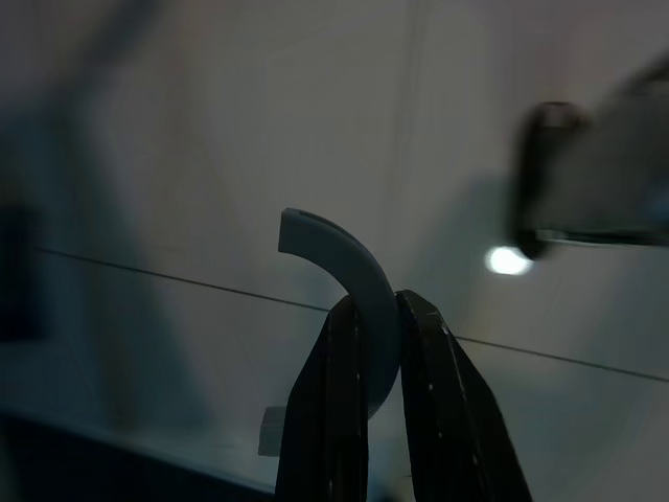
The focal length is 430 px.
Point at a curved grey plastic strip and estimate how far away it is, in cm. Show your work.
Pixel: (355, 276)
Edge pixels: (304, 212), (394, 378)
Apparent span = √((394 - 304)² + (378 - 212)²) = 189 px
Actual span ≈ 4.3 cm
Depth = focal length × actual span / apparent span = 430 × 4.3 / 189 = 9.8 cm
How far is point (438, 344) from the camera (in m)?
0.082
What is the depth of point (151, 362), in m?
0.894
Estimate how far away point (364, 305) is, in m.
0.096
